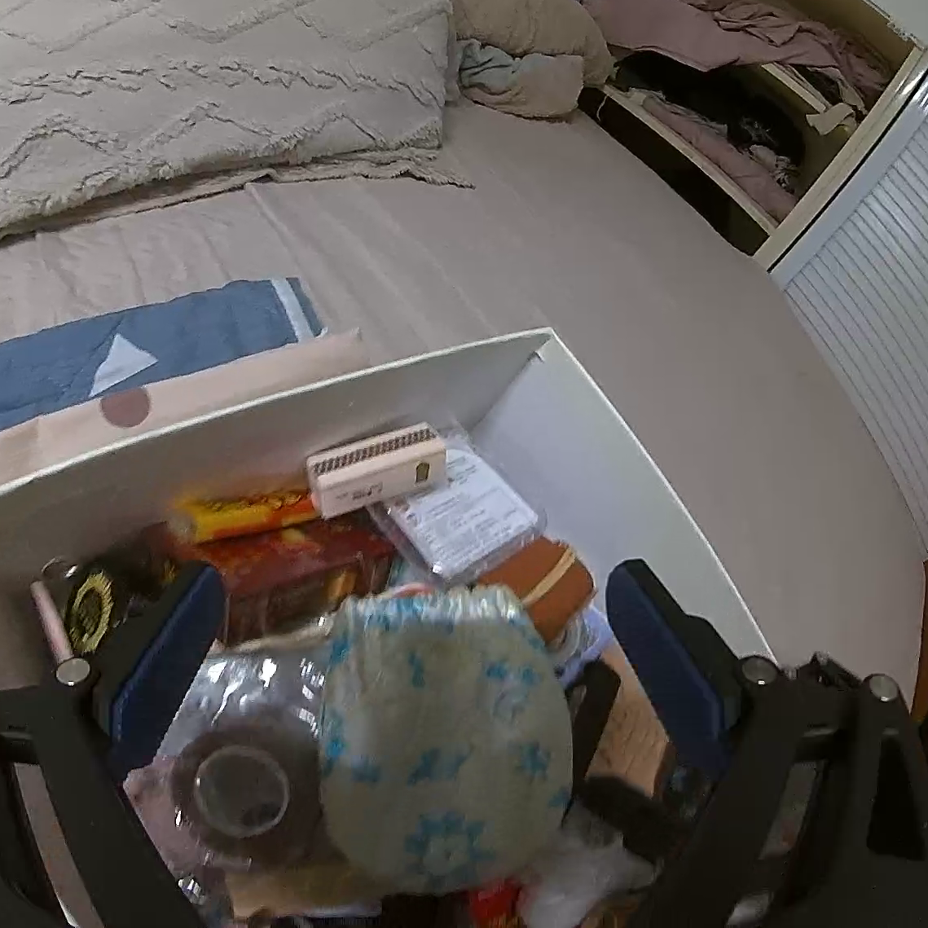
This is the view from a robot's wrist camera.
The span of the white power bank from edge to edge is 2.7 cm.
Looking at the white power bank and the red box near (286,569), the camera sits closer to the red box.
Out of the white box near (335,398) and the patterned blanket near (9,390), the one further from the camera is the patterned blanket.
